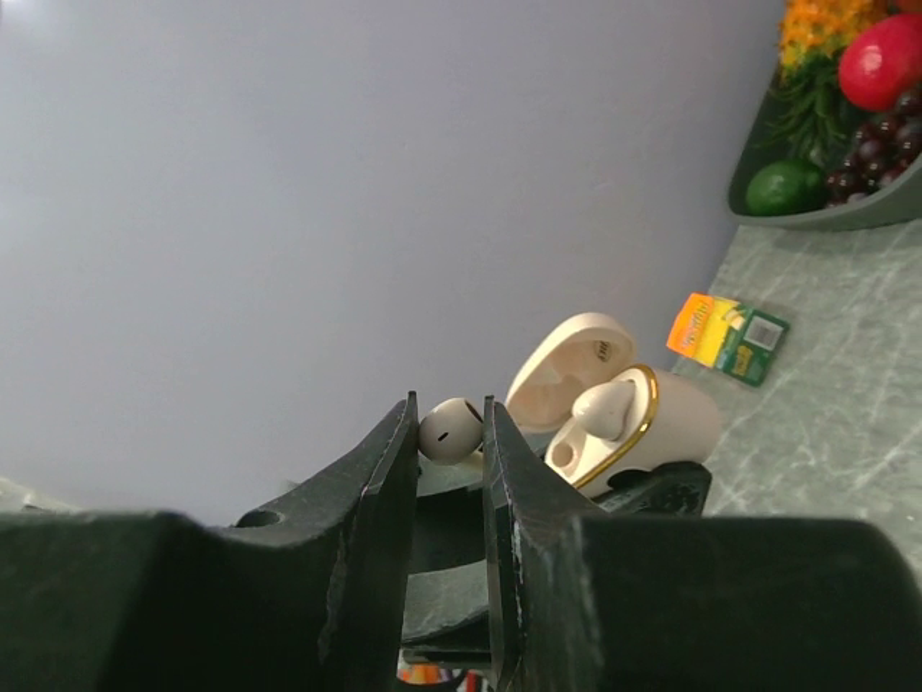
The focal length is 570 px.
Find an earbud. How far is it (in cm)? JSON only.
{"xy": [600, 410], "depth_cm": 14.6}
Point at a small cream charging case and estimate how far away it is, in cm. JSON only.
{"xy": [673, 418], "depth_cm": 14.2}
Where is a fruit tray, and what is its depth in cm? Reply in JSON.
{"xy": [898, 202], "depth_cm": 44.1}
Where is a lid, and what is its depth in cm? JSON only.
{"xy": [591, 346], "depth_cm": 15.9}
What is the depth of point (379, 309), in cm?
70.5
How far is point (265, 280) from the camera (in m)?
0.68
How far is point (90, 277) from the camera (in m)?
0.66
